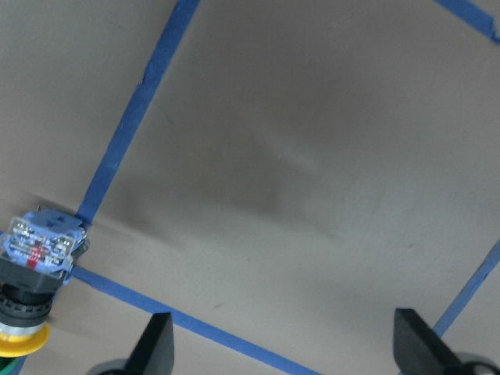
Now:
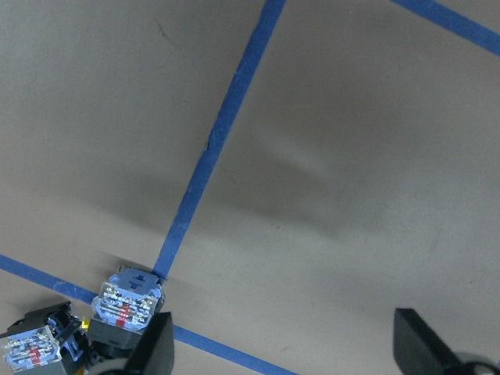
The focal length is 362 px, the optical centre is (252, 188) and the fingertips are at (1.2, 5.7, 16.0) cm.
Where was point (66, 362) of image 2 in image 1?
out of view
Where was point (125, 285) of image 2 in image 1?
[40, 223]
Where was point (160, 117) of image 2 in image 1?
[91, 42]
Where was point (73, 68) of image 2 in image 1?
out of view
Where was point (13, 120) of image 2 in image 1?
out of view
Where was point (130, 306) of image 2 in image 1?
[44, 245]
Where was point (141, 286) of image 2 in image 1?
[59, 226]
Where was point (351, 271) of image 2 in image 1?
[291, 226]
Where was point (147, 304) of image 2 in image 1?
[63, 244]
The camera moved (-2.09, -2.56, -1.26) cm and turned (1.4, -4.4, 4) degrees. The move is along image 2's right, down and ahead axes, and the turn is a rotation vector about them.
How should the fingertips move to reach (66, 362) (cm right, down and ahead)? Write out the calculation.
Match in image 1: out of view, so can't triangulate
Depth ≈ 21.8 cm
Right of the camera = (x − centre x) × depth / focal length = (66 − 252) × 21.8 / 362 = -11.2 cm
Down from the camera = (y − centre y) × depth / focal length = (362 − 188) × 21.8 / 362 = 10.5 cm
Offset = (right, down, depth) − fingertips = (-11.2, 10.5, 21.8) − (1.2, 5.7, 16.0) = (-12.4, 4.8, 5.8) cm
If I closed now, would that point be between the fingertips? no
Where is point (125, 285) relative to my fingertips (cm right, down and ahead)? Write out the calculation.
Match in image 1: (40, 223)
Lens distortion: small
With the camera's turn undone = (40, 223) rotated by (-1.4, 4.4, -4) degrees = (78, 244)
Parallax in x = 78 − 125 = -47 px
Pixels from centre = 78 − 252 = -174 px
Depth = (focal length × move right − pixels from centre × move ahead) / parallax = (362 × (-2.09) − (-174) × (-1.26)) / (-47) = (-756.58 − 219.24) / (-47) = -975.82 / (-47) = 20.8 cm
Right of the camera = (x − centre x) × depth / focal length = (125 − 252) × 20.8 / 362 = -7.3 cm
Down from the camera = (y − centre y) × depth / focal length = (285 − 188) × 20.8 / 362 = 5.6 cm
Offset = (right, down, depth) − fingertips = (-7.3, 5.6, 20.8) − (1.2, 5.7, 16.0) = (-8.5, -0.1, 4.8) cm
If I closed now, would that point be between the fingertips? no
